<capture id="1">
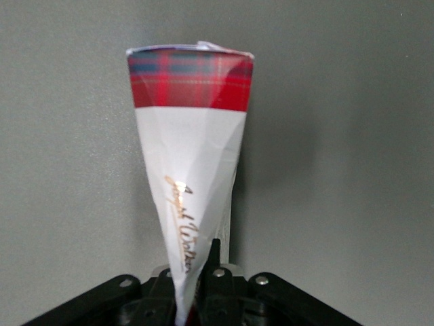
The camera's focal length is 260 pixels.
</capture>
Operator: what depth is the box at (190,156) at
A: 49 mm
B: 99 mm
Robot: B
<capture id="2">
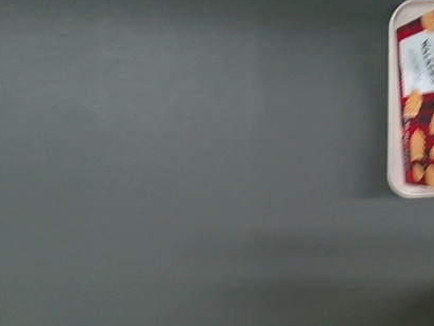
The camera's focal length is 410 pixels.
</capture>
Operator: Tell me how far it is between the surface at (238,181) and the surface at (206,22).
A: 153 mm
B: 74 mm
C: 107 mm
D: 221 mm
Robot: D
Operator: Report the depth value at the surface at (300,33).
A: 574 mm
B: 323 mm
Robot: A
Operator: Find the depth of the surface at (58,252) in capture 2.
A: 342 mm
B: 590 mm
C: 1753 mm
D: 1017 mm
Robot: B
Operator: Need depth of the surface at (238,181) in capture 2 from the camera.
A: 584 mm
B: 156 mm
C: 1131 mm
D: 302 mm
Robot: A
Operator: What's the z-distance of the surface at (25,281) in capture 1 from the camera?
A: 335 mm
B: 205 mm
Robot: B
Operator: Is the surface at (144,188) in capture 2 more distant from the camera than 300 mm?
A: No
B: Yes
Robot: B
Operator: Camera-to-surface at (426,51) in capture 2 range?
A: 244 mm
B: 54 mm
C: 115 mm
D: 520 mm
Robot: D
